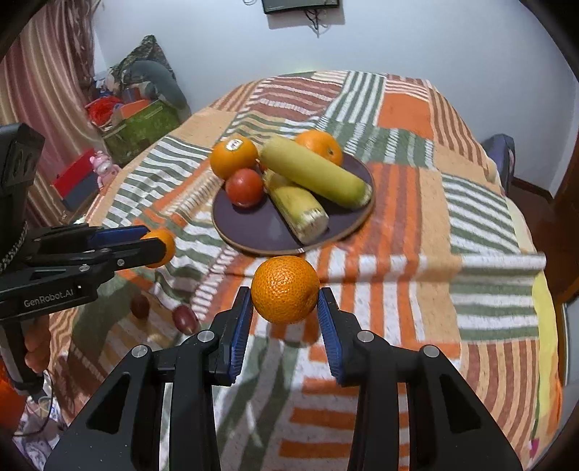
I want to know how far point [243, 191] is from the camera. Roughly is fine. Tell me briefly. Roughly 24 centimeters.
What's the camera's distance to point [420, 269]? Roughly is fine. Tell me briefly. About 15 centimeters from the camera.
Please tell me the depth of point [329, 76] as seen from the camera. Roughly is fine. Answer in a sentence. Point [329, 76] sits about 47 centimeters away.
I want to know how far point [180, 77] is from the camera. Roughly is fine. Tell me briefly. About 115 centimeters from the camera.
how far apart point [180, 77] and point [339, 155]
Roughly is fine. Tell me briefly. Straight line: 160 centimeters.
point [339, 155] further from lens than point [380, 347] Yes
Can you estimate how far point [329, 76] is from point [380, 347]? Roughly is fine. Answer in a sentence. It's about 63 centimeters.
